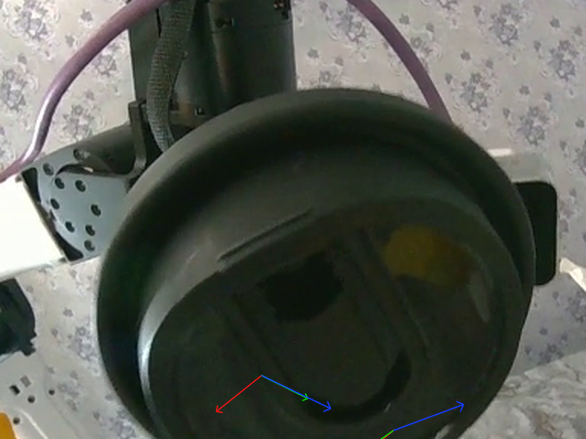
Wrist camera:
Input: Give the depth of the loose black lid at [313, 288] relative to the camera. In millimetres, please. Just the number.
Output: 96
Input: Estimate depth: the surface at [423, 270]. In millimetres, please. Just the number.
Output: 98
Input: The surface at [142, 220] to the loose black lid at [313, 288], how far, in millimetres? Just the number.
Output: 31
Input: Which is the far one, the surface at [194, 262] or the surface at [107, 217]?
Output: surface at [107, 217]
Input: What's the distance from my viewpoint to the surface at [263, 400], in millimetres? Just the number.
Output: 104
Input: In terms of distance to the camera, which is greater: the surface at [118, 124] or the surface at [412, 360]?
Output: surface at [118, 124]
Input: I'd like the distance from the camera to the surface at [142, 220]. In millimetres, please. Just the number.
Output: 100
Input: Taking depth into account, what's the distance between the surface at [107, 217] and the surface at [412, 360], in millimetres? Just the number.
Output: 212
